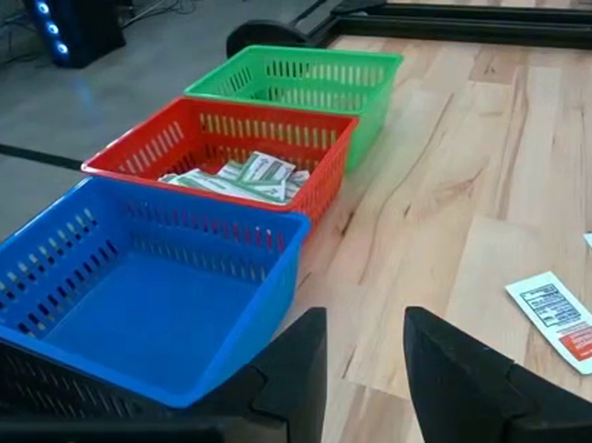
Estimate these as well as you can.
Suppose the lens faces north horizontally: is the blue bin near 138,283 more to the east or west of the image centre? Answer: west
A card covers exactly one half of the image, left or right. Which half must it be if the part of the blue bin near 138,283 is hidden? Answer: left
